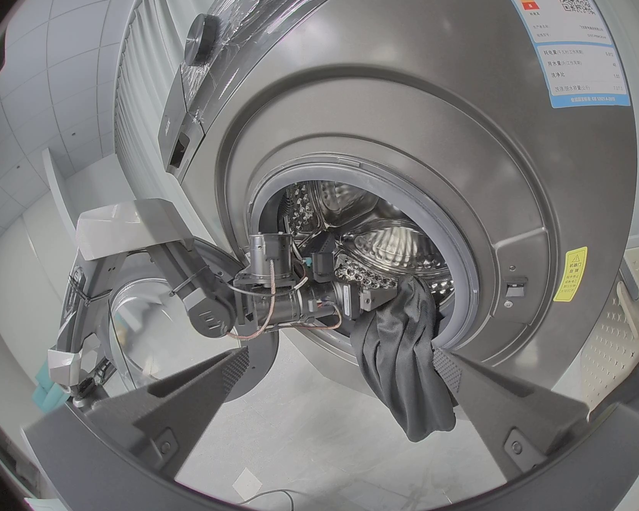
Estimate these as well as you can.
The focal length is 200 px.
If I'm looking through this camera, how far away is the spot at (216, 314)? No need to be exact. Spell it out. -> Twenty-two centimetres
Which of these is closer to the viewer: the spot at (466, 125) or the spot at (503, 366)? -> The spot at (466, 125)
Tell me: the spot at (260, 161) or the spot at (489, 105), which is nearer the camera? -> The spot at (489, 105)
If you stretched a string from the spot at (489, 105) straight to the spot at (503, 366), how long would it be? No need to be exact. Spell it out. -> Twenty-eight centimetres
If you stretched a string from the spot at (216, 314) straight to the spot at (260, 161), how long would it be? No need to be exact. Spell it out. -> Eighteen centimetres
Tell me how far it is between the spot at (466, 125) and the spot at (302, 104). No need to be exact. Spell it out. -> Twelve centimetres
